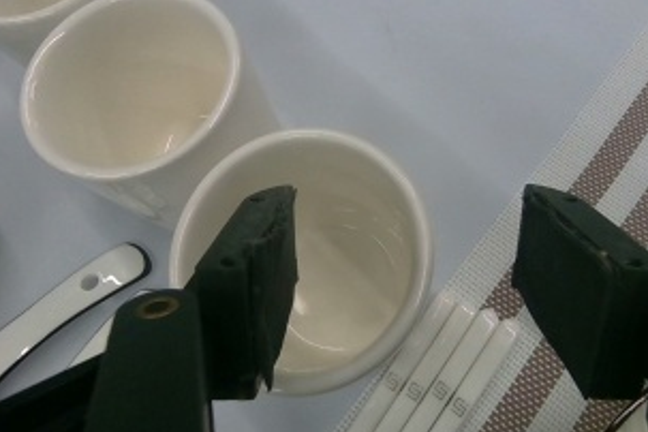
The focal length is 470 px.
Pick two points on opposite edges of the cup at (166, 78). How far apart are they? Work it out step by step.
Actual size ~ 5.9 cm
Opposite edges: (67, 172), (227, 21)
Apparent size = sqrt((227 - 67)**2 + (172 - 21)**2) = 220 px
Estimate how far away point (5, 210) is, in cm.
19.4
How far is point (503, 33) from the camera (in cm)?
20.8
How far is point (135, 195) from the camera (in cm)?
13.1
